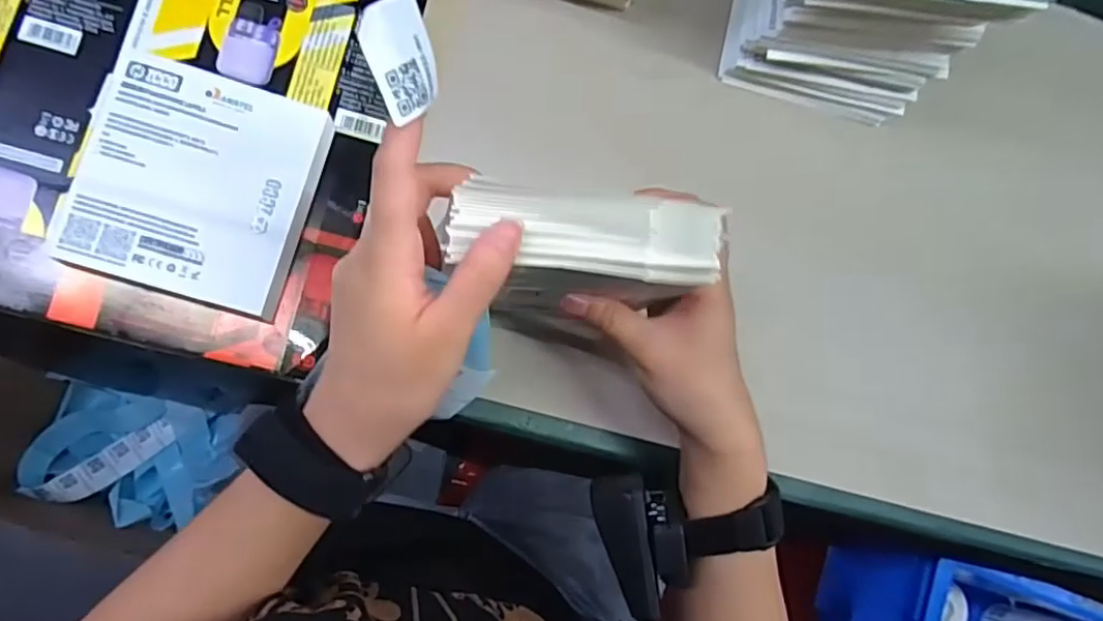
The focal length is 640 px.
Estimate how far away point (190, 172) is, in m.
0.339
